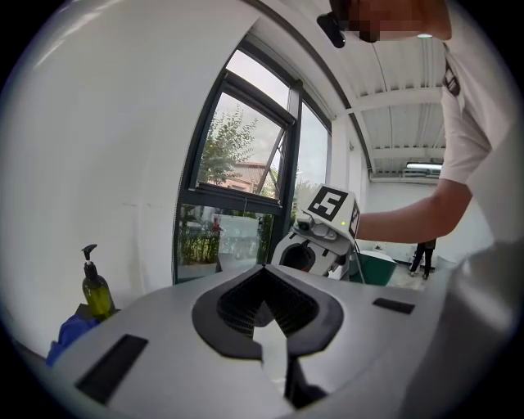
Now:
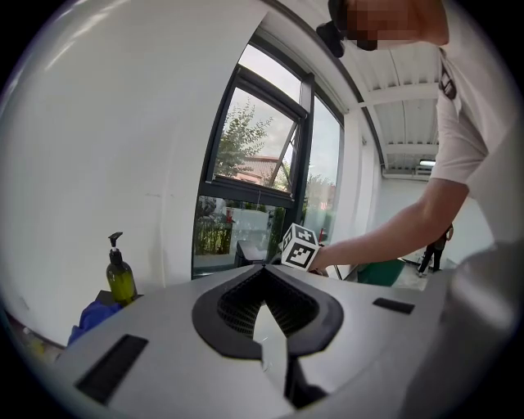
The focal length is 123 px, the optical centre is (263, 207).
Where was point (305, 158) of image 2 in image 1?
[293, 164]
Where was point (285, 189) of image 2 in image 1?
[273, 195]
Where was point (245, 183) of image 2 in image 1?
[231, 190]
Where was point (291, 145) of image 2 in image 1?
[278, 151]
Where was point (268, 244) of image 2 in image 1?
[257, 251]
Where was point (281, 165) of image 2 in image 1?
[269, 171]
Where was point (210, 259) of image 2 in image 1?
[198, 268]
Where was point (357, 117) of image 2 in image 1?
[344, 123]
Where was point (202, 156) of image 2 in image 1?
[181, 162]
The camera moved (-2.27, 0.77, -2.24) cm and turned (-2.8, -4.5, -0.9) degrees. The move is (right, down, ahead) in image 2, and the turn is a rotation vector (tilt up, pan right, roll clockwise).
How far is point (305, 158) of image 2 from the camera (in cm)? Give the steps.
Match in image 1: (293, 164)
Lens distortion: small
Without the rotation = (293, 164) rotated by (2.8, 4.5, 0.9) degrees = (305, 157)
Shift in y = 157 − 158 = -1 px, too small to triangulate
Depth ≈ 95.9 cm
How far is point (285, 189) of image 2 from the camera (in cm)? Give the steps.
Match in image 1: (273, 195)
Lens distortion: small
Without the rotation = (273, 195) rotated by (2.8, 4.5, 0.9) degrees = (283, 189)
Shift in x = 283 − 285 = -2 px, too small to triangulate
Depth ≈ 101.8 cm
